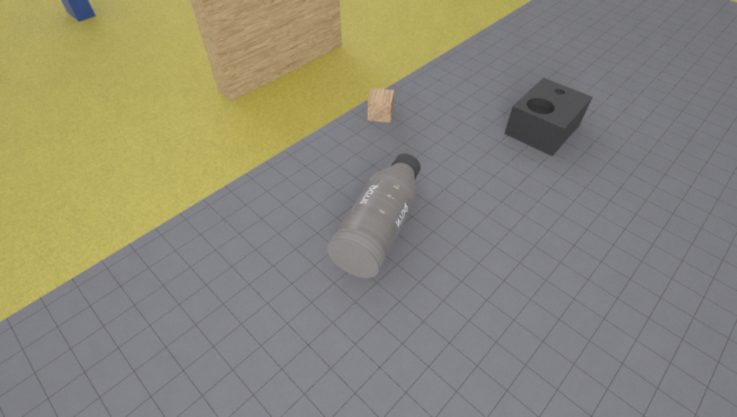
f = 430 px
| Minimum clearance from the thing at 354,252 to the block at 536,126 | 6 inches |
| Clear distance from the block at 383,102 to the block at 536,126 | 6 inches |
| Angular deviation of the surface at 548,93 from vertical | 90° |
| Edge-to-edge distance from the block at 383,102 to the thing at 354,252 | 4 inches |
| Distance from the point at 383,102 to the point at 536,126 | 7 inches |
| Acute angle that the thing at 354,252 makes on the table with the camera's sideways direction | 65° |
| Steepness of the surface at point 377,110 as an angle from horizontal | 90° |
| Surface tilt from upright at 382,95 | 90° |
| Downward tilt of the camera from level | 49° |
